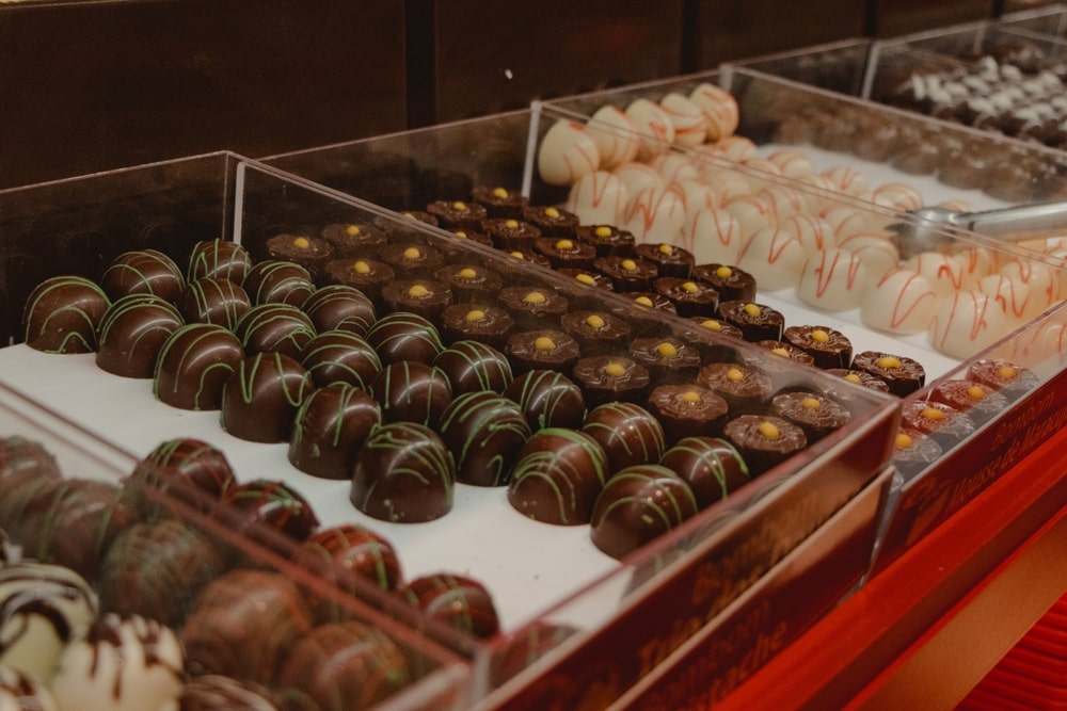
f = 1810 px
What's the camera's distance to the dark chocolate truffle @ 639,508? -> Maybe 48.5 centimeters.
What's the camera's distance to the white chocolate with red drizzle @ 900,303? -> Maybe 67.1 centimeters.
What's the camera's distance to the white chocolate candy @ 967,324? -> Maybe 65.3 centimeters.
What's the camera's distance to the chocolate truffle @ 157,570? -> Maybe 41.8 centimeters.
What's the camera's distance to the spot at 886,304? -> Maybe 67.3 centimeters.
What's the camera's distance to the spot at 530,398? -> Maybe 54.0 centimeters.
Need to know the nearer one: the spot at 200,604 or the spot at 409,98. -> That would be the spot at 200,604.
